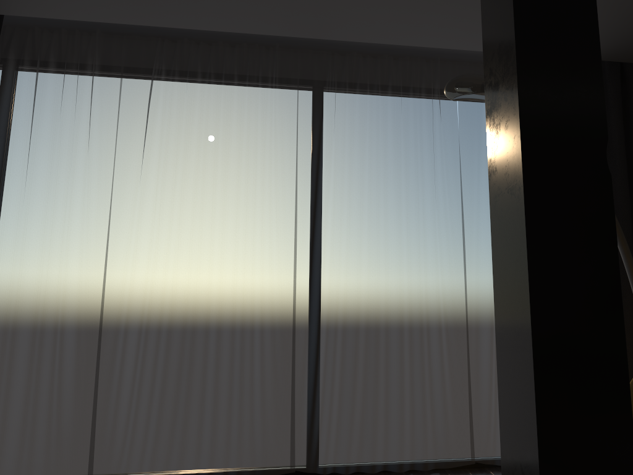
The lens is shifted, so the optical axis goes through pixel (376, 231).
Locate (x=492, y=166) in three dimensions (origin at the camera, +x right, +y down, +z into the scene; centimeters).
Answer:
(11, -6, 50)

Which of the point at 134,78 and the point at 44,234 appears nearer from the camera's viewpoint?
the point at 44,234

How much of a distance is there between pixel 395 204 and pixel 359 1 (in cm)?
126

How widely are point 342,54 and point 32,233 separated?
2.20 m

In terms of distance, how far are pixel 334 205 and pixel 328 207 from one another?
4.3 inches

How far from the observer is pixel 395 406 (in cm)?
331

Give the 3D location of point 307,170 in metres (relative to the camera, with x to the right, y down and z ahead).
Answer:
(-0.44, -0.39, 3.48)

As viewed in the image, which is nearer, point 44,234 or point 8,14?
point 8,14

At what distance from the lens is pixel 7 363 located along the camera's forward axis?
9.78 feet

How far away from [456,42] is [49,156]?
253 centimetres

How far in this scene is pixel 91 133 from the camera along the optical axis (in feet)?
10.7

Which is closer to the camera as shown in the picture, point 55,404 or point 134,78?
point 55,404

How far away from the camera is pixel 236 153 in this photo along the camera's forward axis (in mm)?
3466

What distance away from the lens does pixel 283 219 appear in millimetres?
3421

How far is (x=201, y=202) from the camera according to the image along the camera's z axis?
3.33 meters

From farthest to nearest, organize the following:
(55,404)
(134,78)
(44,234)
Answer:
(134,78) → (44,234) → (55,404)

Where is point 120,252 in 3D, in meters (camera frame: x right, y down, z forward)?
(-1.52, 0.12, 3.22)

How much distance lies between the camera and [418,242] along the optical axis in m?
3.51

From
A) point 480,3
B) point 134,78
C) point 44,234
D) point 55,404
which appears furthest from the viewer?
point 134,78

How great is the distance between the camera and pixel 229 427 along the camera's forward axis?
3.16 meters

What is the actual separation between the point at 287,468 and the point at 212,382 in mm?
660

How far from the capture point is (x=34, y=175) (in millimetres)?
3171

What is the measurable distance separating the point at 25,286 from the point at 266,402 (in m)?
1.51
